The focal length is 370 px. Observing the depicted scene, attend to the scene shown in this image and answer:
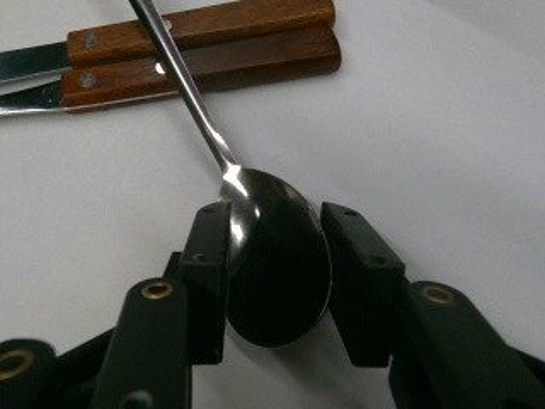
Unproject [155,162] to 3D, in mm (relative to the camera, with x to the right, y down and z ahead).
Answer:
(-39, -14, 121)

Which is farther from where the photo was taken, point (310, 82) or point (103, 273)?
point (310, 82)

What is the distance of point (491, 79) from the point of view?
0.140m

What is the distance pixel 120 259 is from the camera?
10.9 cm

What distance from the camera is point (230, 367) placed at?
0.331 feet

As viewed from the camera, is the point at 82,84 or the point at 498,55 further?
the point at 498,55

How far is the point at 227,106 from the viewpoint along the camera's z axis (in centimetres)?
13.2

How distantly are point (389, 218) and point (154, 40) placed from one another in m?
0.099

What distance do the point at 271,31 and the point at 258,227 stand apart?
0.267 ft

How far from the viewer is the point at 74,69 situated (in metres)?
0.128

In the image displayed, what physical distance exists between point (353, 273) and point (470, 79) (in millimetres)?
102

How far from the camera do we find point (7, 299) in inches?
4.07

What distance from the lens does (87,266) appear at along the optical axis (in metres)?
0.108

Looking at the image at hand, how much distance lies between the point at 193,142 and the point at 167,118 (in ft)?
0.046

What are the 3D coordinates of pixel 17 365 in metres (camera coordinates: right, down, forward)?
(-0.036, 0.023, 0.049)

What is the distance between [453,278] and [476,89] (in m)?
0.070

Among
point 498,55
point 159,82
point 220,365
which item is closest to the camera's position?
point 220,365

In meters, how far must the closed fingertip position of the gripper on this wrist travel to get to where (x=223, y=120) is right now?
0.043

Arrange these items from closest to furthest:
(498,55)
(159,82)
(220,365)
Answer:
(220,365) < (159,82) < (498,55)

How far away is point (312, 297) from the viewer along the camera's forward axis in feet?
0.281

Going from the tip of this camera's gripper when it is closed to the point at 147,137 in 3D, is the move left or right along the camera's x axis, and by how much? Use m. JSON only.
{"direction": "left", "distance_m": 0.041}

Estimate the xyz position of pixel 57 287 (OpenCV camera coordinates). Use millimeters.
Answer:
(-65, 25, 105)

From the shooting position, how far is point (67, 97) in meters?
0.119

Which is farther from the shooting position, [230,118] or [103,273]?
[230,118]

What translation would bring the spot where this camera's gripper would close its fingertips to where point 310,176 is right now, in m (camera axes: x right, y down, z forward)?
(0.014, -0.016, 0.011)

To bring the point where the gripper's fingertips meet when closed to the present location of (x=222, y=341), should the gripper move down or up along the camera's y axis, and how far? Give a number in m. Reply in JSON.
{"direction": "down", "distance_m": 0.020}

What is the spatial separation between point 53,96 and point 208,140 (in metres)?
0.058
